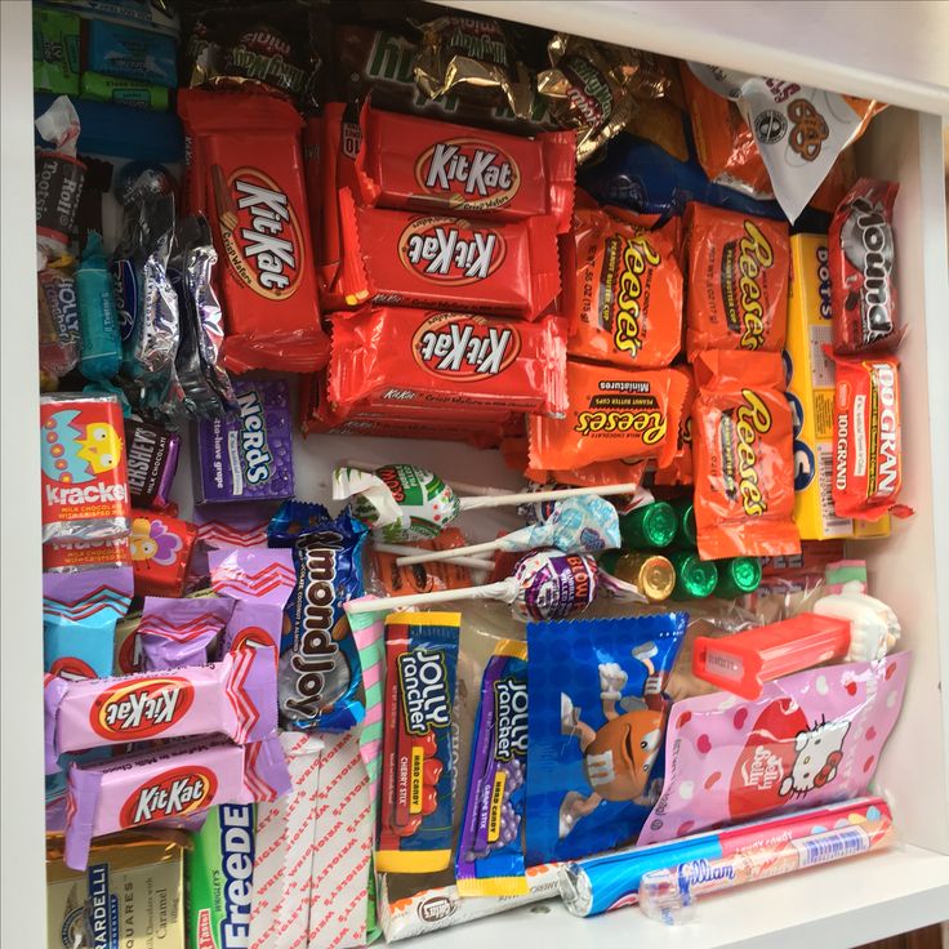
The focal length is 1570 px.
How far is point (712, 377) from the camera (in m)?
0.54
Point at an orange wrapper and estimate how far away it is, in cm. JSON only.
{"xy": [742, 458], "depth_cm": 53.9}
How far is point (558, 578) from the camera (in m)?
0.50
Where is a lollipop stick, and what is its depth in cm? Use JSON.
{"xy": [543, 495], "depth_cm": 51.9}
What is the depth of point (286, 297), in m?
0.47
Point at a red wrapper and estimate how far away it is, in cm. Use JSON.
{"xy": [255, 226], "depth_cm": 46.7}
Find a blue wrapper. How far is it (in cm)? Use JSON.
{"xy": [497, 782], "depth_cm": 50.3}
